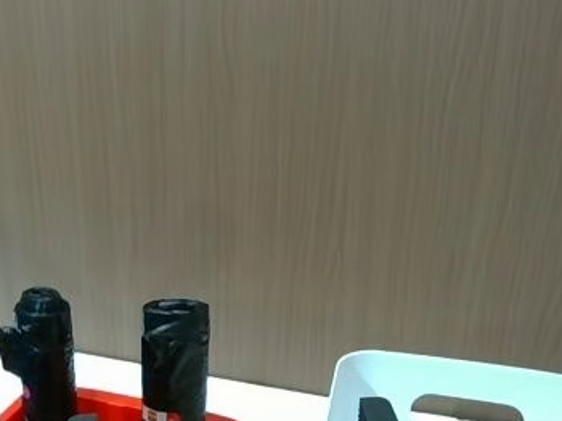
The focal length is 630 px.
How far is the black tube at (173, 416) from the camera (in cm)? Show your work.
True size: about 4.0 cm
Endpoints: (143, 416), (203, 416)
Size in the image = 203 - 143 = 60 px
Depth = focal length * true size / size in the image = 630 * 4.0 / 60 = 42.0 cm
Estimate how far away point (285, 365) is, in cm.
62.7
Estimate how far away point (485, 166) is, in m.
0.514
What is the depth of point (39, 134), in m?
0.632
